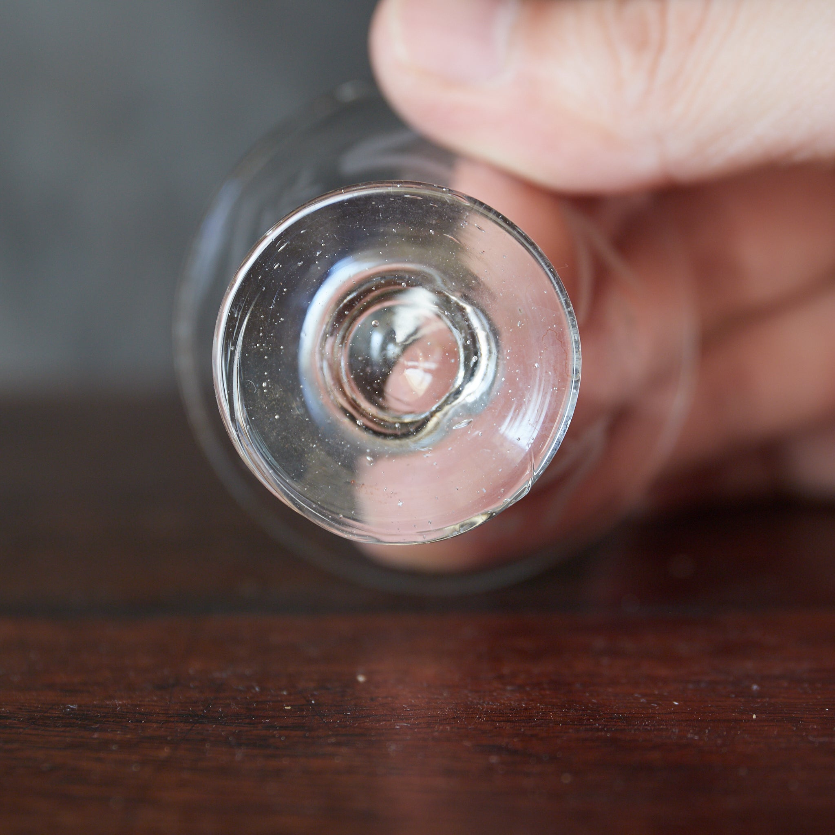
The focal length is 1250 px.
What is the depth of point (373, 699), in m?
0.14
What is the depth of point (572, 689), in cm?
13.7
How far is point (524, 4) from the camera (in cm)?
16.8
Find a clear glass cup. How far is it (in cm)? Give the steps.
Pixel: (400, 351)
Edges: (212, 204), (609, 522)
Span in the image = √((609 − 212)² + (522 − 204)²) = 509 px
Real span ≈ 5.5 cm
Distance from the camera = focal length × real span / span in the image = 1250 × 5.5 / 509 = 13.5 cm
